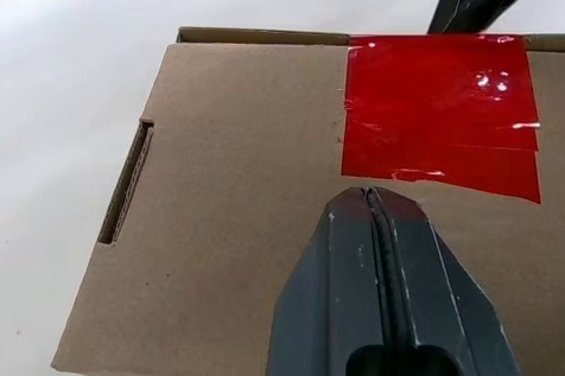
How wide is the red tape where the fingers would close on it? (in cm)
4.5 cm
How far away from the viewer does the red tape sit? (in cm)
11.1 cm
